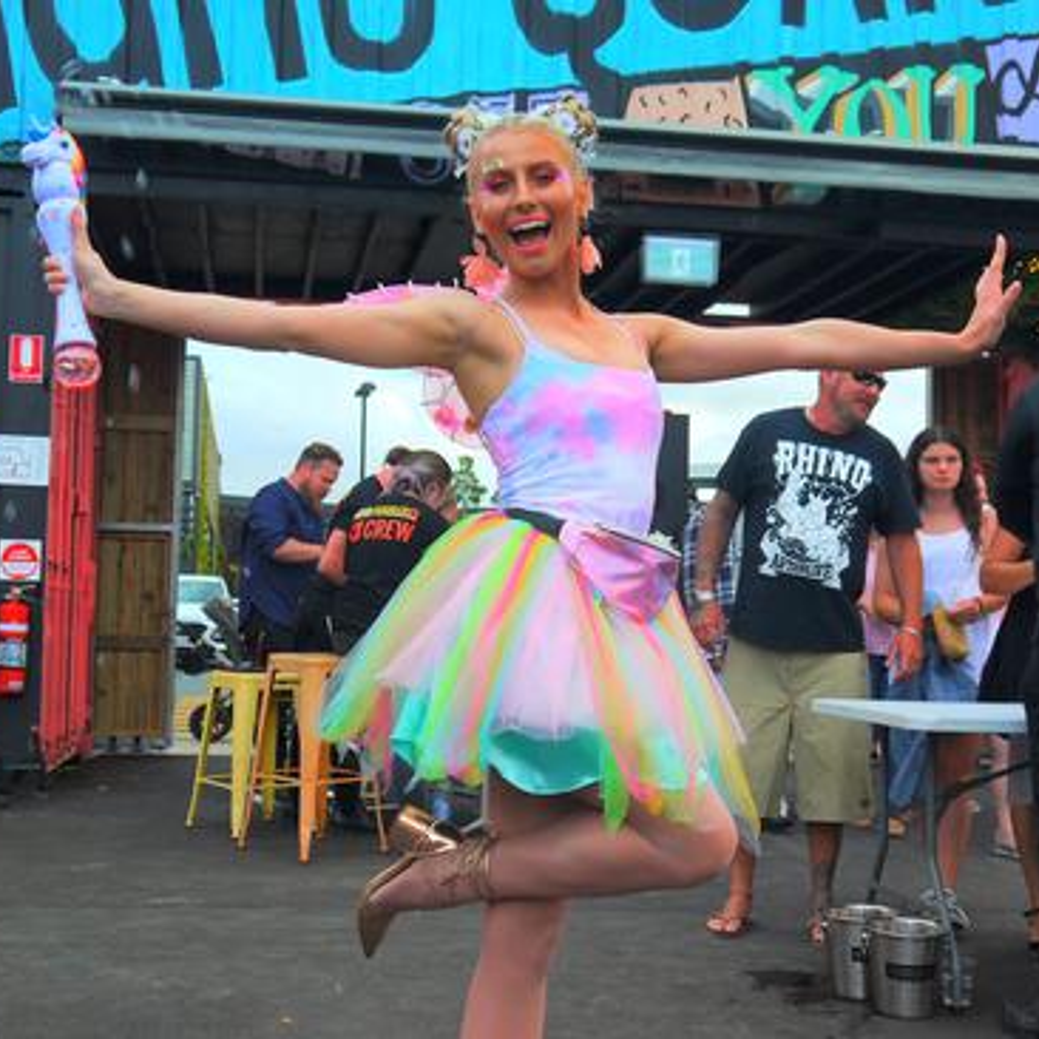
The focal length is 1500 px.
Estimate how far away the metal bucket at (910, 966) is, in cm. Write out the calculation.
Edges: (905, 914), (905, 1019)
Real size ≈ 28.2 cm
Apparent size = 1019 - 914 = 105 px
Depth = focal length · real size / apparent size = 1500 · 28.2 / 105 = 402.9 cm
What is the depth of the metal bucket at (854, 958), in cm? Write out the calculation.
Edges: (863, 903), (835, 997)
Real size ≈ 27.4 cm
Apparent size = √((863 - 835)² + (997 - 903)²) = 98 px
Depth = focal length · real size / apparent size = 1500 · 27.4 / 98 = 419.4 cm
